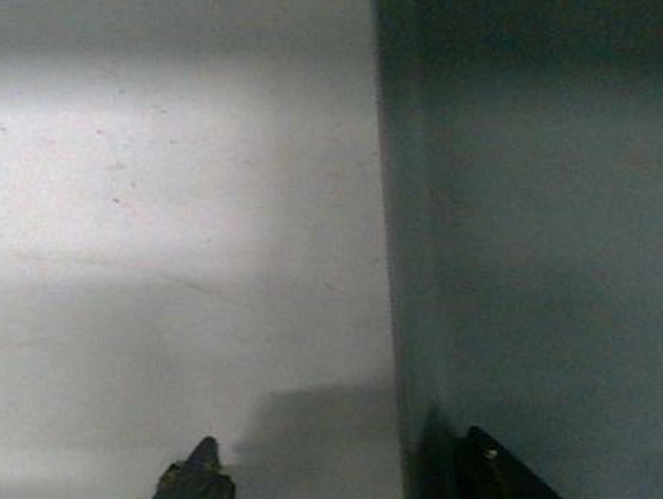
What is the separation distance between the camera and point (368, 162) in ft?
0.377

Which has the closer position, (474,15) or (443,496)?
(443,496)

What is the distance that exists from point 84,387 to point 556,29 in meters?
0.096

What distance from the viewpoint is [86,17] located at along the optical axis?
117 mm

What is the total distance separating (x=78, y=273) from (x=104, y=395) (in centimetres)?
2.0

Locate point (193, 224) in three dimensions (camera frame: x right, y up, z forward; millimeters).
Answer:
(-22, 4, 110)

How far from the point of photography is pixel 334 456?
0.335ft

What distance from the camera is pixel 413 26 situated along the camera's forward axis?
0.396 feet

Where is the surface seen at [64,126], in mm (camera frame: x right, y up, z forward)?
(-45, 21, 113)

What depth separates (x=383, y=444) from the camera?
0.102 metres

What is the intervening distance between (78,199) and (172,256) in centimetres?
1.9

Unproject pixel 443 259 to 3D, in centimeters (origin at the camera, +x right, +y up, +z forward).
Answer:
(1.8, -0.2, 11.1)

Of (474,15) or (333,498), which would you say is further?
(474,15)

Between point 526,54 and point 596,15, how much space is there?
0.012 meters

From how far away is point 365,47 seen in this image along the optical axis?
11.9cm

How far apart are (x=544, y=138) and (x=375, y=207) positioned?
31 millimetres

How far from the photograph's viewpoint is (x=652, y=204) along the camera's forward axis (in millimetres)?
116

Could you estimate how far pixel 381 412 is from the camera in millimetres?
103

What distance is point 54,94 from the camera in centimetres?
11.5

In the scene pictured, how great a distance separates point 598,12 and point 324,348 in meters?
0.070
